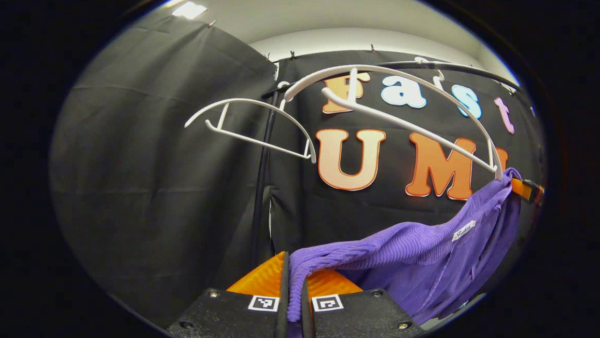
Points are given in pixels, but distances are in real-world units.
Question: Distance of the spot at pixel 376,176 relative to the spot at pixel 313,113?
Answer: 47.5 cm.

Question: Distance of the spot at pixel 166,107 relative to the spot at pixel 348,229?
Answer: 99.5 cm.

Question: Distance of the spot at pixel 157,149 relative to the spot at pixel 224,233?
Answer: 48.9 cm.

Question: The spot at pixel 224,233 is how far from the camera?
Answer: 63.2 cm.

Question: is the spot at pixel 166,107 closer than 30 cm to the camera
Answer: Nope.

